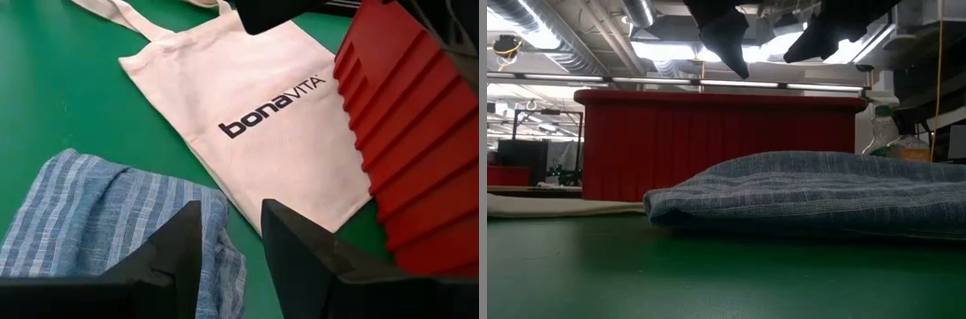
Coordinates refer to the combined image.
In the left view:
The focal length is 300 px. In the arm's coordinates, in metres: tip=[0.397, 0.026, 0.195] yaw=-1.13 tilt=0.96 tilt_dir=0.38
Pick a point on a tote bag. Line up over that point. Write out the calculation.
Tote bag: pixel (265, 130)
Going straight down, the gripper lands at: (191, 310)
Offset right in the picture: about 0.087 m
Offset up in the picture: about 0.206 m
Picture right, in the arm's axes = (cos(yaw), sin(yaw)) = (cos(-1.13), sin(-1.13)) = (0.427, -0.904)
Picture up, in the arm's axes = (-sin(yaw), cos(yaw)) = (0.904, 0.427)
Move = offset right * picture right + offset up * picture up = 0.087 * (0.427, -0.904) + 0.206 * (0.904, 0.427) = (0.223, 0.009) m
Goal = tip + move = (0.397, 0.026) + (0.223, 0.009) = (0.620, 0.035) m
Distance to move = sqrt(0.223^2 + 0.009^2) = 0.223 m
Lined up before the move (within 0.02 m)? 0.223 >= 0.02, so no
